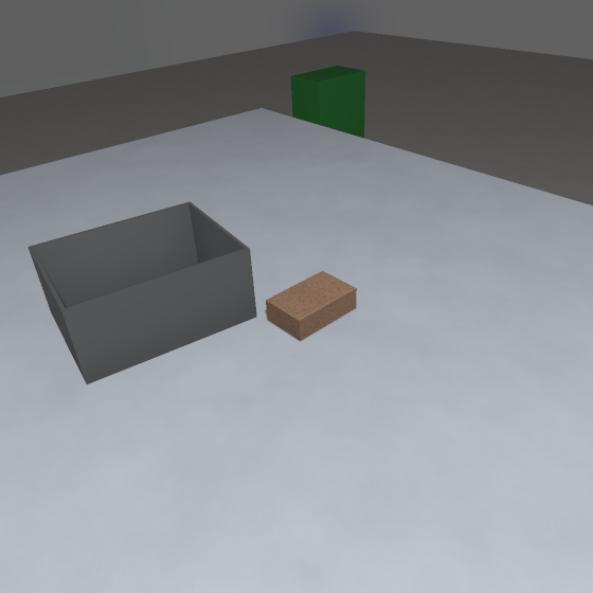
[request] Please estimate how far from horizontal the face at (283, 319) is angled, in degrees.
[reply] 90 deg
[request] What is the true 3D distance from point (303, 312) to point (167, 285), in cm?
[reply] 10.6 centimeters
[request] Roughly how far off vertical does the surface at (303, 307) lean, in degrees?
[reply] 90 deg
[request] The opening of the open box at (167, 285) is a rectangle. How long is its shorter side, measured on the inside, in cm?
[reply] 11.0 centimeters
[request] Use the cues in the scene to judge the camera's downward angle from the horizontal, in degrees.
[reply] 33 deg
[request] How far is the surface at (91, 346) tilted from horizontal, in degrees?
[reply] 90 deg
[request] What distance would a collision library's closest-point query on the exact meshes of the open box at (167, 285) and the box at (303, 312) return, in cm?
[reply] 1.1 centimeters
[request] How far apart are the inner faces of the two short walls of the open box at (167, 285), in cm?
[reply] 13.8 centimeters
